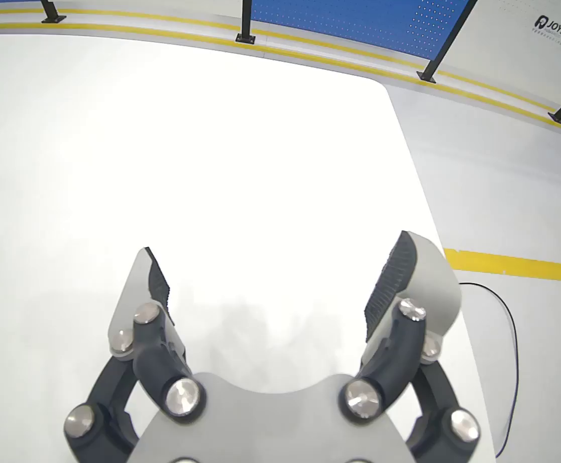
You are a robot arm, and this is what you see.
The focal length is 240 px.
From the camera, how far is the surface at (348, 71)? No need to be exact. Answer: About 70 inches
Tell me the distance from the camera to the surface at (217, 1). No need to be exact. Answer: About 65 inches
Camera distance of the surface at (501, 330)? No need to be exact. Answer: About 38 inches
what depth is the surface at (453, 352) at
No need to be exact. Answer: About 8 inches
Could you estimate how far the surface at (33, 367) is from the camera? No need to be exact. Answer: About 6 inches
